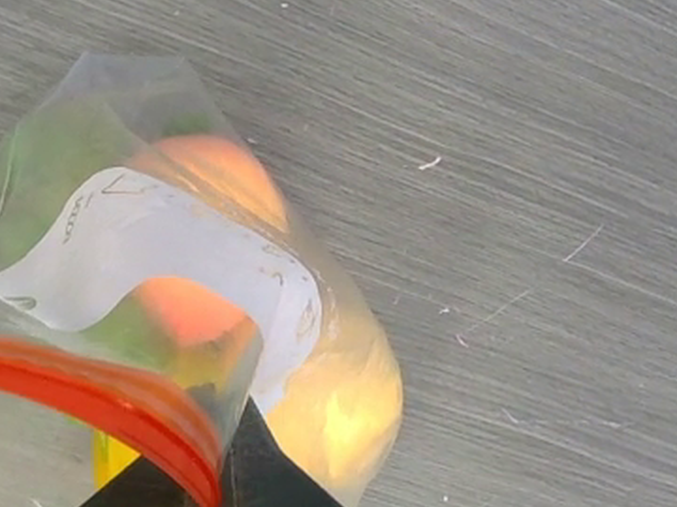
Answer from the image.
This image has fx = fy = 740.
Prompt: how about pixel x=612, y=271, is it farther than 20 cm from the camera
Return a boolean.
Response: true

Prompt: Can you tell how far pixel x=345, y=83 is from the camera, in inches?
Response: 14.2 in

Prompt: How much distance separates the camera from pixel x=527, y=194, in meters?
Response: 0.392 m

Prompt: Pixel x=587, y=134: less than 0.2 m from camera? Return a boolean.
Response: false

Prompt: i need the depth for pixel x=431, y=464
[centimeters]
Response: 37.9 cm

